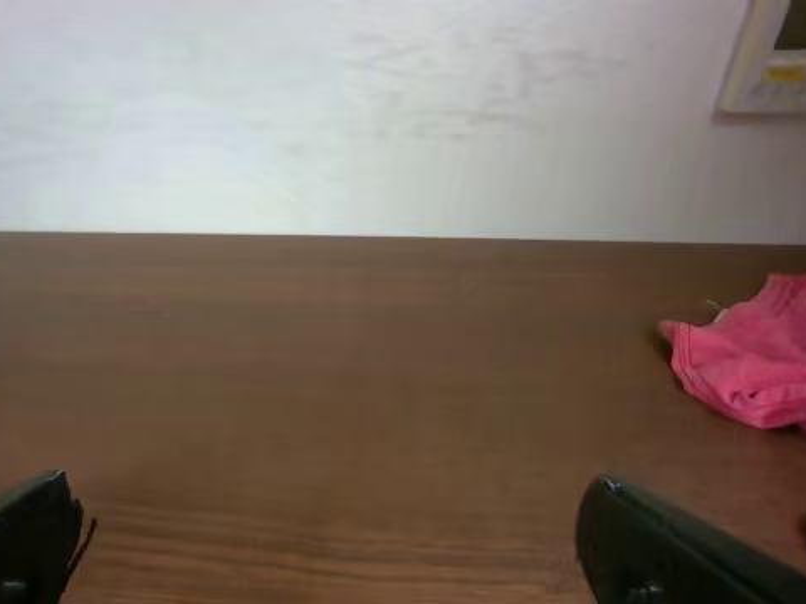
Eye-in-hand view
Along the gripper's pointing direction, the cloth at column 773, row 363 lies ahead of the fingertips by 9.4 inches.
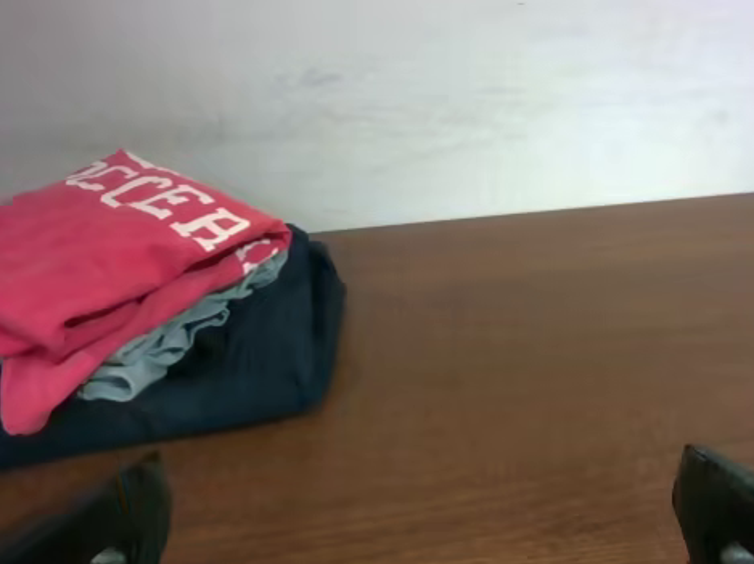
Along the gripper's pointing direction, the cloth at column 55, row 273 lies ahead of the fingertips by 7.9 inches.
